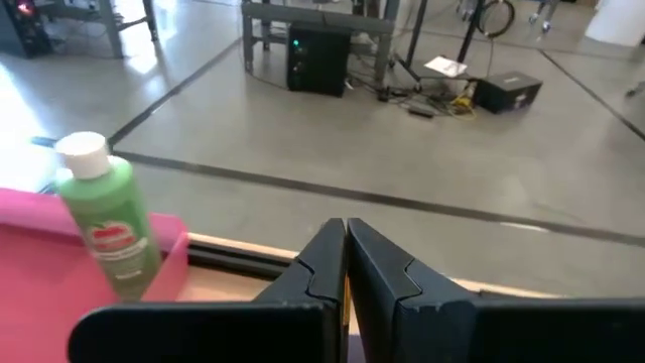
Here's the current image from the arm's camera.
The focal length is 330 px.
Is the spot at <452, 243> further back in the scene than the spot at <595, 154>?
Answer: No.
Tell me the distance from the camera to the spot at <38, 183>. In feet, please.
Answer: 5.3 ft.
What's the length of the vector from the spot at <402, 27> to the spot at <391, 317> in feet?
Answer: 12.3 ft.
